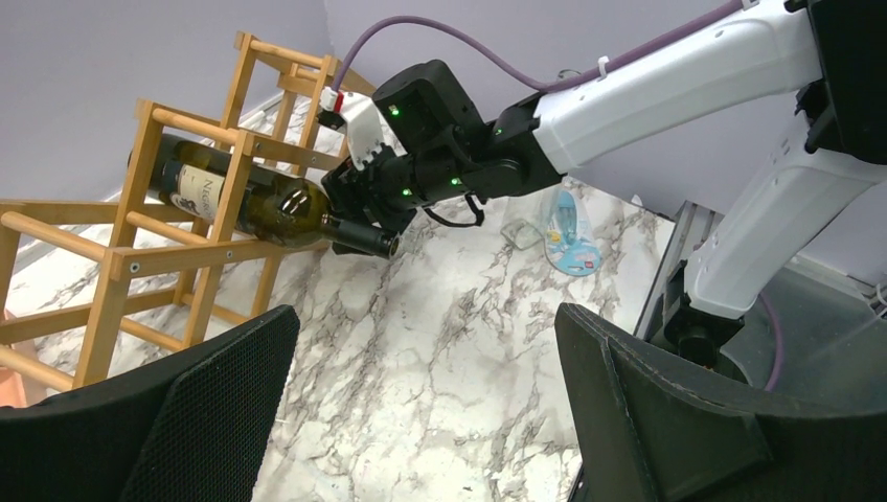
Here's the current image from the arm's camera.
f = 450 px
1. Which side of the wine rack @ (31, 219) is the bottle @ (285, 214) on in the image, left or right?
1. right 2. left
1. right
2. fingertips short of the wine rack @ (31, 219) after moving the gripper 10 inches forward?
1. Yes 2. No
2. No
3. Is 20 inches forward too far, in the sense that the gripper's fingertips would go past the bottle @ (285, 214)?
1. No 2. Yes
2. Yes
